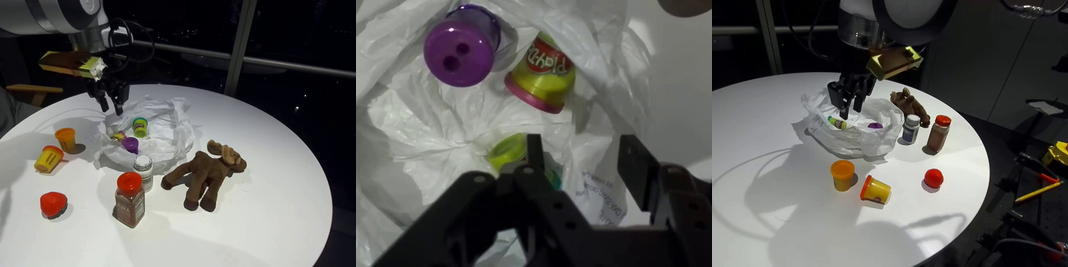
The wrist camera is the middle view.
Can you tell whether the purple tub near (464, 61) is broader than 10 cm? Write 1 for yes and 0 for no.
0
